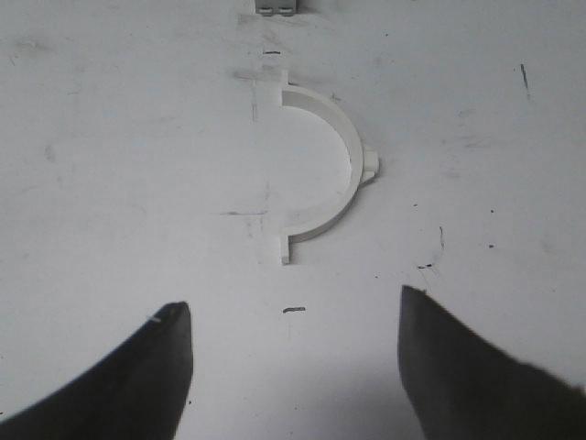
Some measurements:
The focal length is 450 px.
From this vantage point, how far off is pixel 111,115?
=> 362 mm.
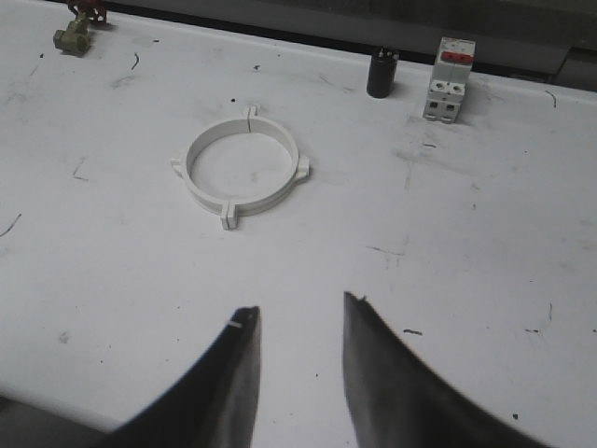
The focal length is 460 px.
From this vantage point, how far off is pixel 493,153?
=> 495 mm.
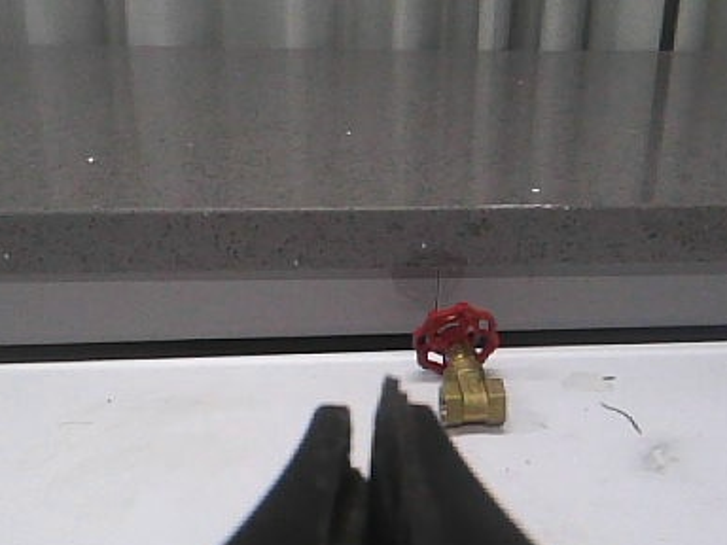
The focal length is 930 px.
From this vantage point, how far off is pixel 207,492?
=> 447 mm.
